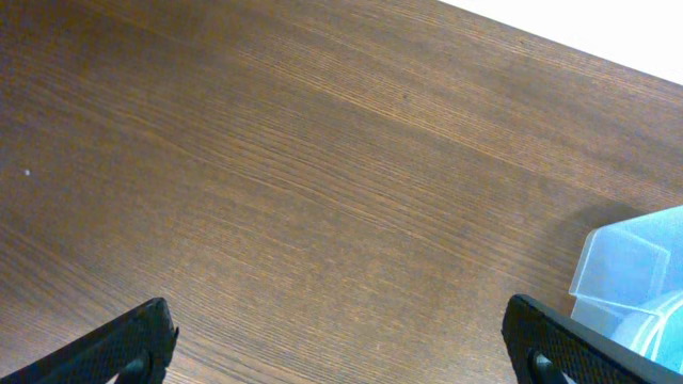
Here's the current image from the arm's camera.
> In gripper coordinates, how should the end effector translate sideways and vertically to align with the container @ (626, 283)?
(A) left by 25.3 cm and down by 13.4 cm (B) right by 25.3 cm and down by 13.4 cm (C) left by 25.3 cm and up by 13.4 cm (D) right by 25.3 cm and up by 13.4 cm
(B) right by 25.3 cm and down by 13.4 cm
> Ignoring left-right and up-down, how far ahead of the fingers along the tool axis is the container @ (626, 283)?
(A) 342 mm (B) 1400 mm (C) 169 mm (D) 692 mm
(C) 169 mm
